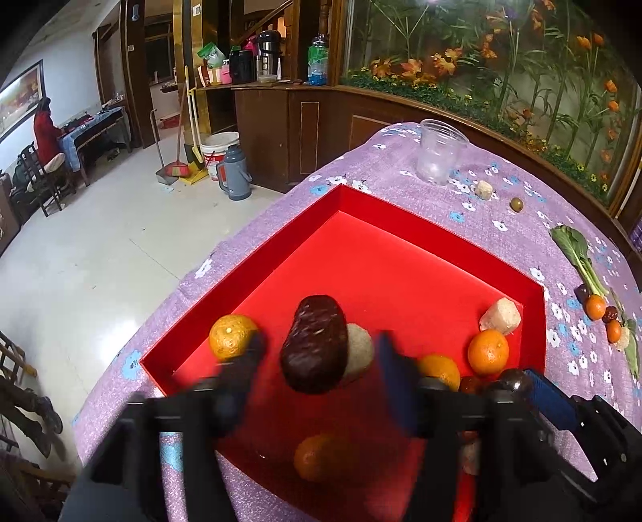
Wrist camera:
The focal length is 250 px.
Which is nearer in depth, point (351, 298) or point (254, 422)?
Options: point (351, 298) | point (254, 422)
point (254, 422)
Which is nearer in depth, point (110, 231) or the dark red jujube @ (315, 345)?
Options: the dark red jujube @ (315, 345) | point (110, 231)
the dark red jujube @ (315, 345)
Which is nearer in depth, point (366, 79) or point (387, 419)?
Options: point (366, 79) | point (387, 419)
point (387, 419)
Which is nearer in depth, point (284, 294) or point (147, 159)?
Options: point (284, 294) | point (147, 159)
point (284, 294)
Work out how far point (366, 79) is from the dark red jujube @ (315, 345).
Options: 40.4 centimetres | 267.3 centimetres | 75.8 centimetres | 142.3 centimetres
142.3 centimetres
